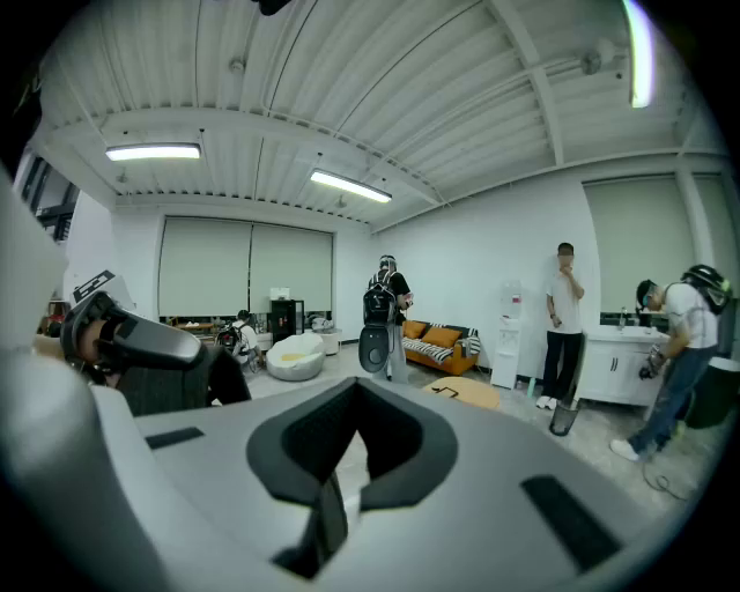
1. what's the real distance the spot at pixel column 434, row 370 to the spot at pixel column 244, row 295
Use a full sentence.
From the spot at pixel column 434, row 370 to the spot at pixel column 244, row 295 it is 3.26 m.
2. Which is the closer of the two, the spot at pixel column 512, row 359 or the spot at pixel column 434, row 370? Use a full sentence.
When the spot at pixel column 512, row 359 and the spot at pixel column 434, row 370 are compared by distance to the camera, the closer is the spot at pixel column 512, row 359.
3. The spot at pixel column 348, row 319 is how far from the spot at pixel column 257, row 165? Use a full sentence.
The vector from the spot at pixel column 257, row 165 to the spot at pixel column 348, row 319 has a length of 3.06 m.
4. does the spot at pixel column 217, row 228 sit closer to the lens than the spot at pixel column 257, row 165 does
No
